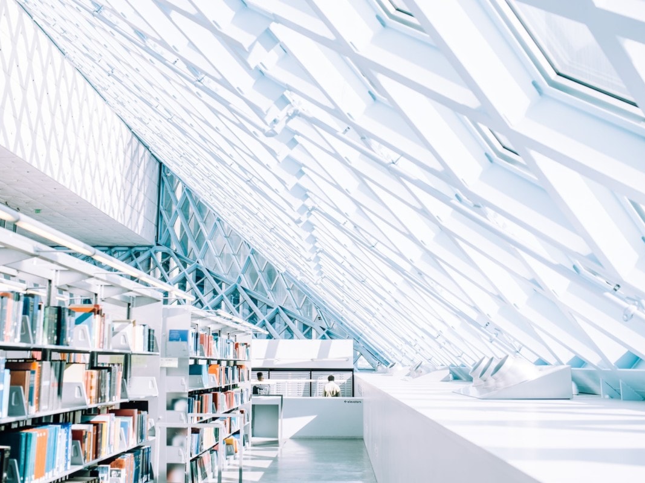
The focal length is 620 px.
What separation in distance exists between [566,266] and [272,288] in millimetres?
22472

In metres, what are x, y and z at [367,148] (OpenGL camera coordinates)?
(0.29, 0.61, -4.10)

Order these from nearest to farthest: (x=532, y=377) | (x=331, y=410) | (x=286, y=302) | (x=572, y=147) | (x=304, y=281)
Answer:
1. (x=572, y=147)
2. (x=532, y=377)
3. (x=331, y=410)
4. (x=304, y=281)
5. (x=286, y=302)

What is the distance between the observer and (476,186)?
354 centimetres

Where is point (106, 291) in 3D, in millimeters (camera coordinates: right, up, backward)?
(-1859, -434, -5342)

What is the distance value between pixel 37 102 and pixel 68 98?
184 cm

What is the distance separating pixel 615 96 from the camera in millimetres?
2598

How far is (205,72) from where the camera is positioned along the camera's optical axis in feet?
16.3

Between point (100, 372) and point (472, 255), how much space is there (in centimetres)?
298

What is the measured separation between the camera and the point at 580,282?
3.61 m

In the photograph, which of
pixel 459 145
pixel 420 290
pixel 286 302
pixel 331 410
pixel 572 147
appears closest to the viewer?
pixel 572 147

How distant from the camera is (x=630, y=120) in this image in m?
2.57

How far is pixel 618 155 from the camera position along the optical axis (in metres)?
2.49

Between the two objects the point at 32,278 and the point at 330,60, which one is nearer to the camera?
the point at 330,60

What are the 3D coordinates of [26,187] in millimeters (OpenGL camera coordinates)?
(-7391, 1350, -15507)

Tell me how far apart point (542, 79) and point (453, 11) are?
63 centimetres

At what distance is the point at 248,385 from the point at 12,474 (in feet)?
25.5

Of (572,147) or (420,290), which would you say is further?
(420,290)

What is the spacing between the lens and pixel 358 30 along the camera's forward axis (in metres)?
2.90

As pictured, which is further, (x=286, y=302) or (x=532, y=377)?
(x=286, y=302)

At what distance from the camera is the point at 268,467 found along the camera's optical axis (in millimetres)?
9066

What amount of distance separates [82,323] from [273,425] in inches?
372

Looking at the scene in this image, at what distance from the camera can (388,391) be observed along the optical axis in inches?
233
